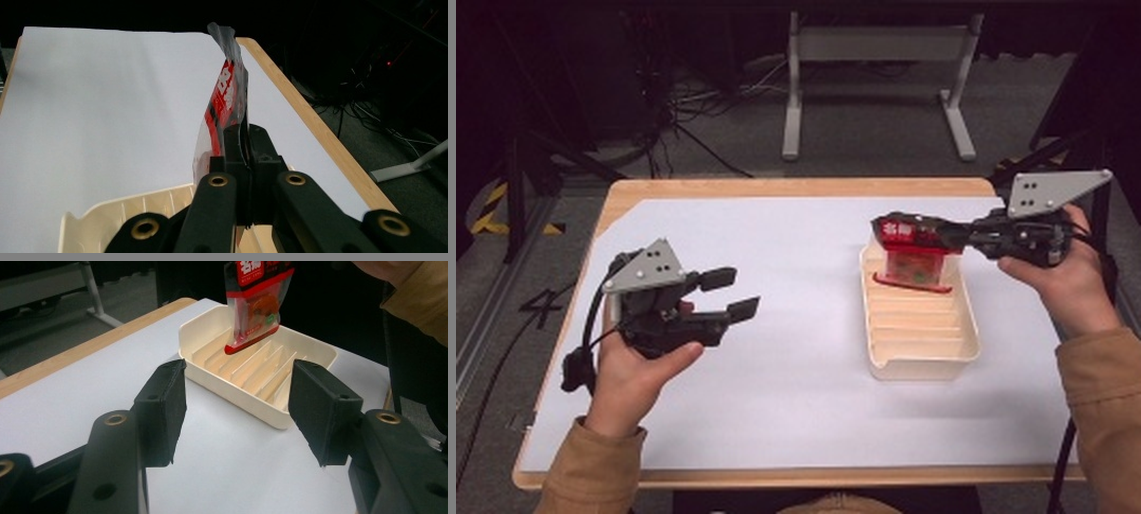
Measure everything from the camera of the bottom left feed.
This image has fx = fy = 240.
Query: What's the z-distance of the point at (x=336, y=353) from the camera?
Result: 36.2 centimetres.
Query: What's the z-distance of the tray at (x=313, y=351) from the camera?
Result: 39.0 centimetres.
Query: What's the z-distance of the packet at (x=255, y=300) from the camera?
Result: 28.8 centimetres.
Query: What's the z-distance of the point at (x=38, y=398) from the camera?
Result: 37.0 centimetres.
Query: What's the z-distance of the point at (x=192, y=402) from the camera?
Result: 39.0 centimetres.
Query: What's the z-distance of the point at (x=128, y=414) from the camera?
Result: 7.7 centimetres.
